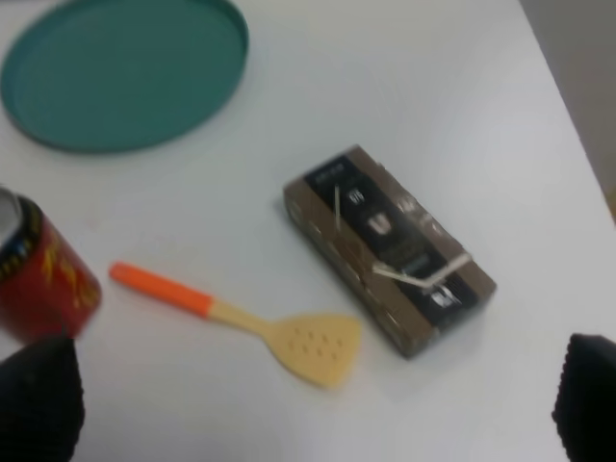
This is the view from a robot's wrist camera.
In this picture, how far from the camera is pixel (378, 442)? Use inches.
around 13.9 in
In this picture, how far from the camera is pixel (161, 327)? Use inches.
around 15.6 in
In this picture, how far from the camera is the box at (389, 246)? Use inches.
around 15.0 in
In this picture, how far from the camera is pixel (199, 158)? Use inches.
around 19.0 in
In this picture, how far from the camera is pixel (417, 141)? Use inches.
around 19.0 in
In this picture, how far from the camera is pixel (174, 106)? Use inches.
around 20.1 in
